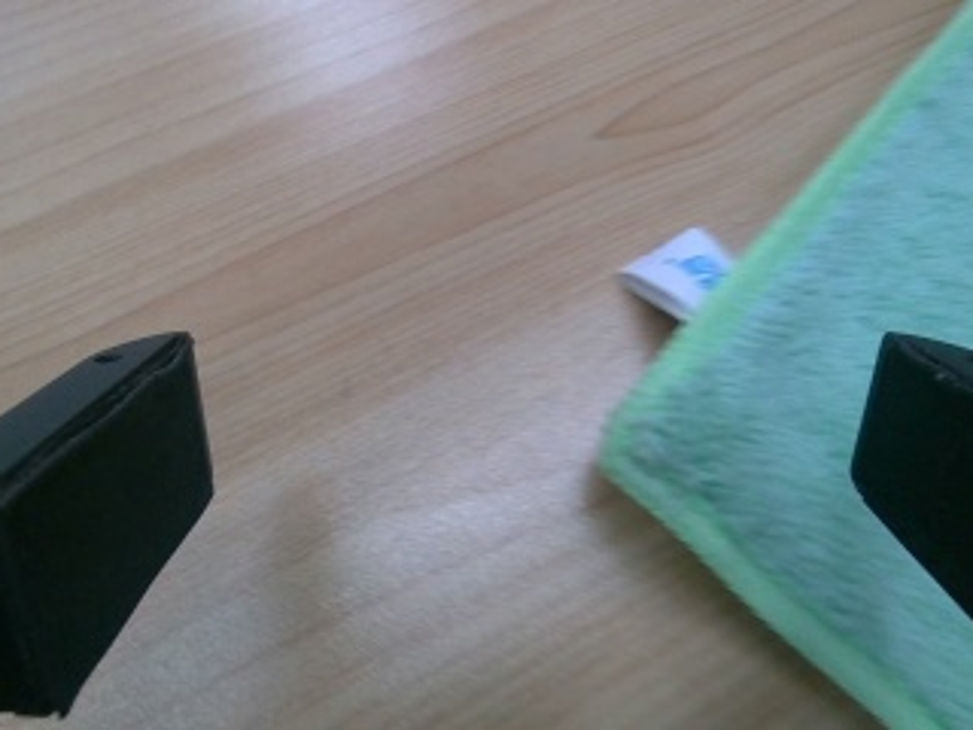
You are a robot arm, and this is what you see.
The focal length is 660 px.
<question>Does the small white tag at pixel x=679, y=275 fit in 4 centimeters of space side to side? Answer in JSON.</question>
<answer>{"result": true}</answer>
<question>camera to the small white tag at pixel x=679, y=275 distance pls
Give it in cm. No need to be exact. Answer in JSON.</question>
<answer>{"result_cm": 14}</answer>
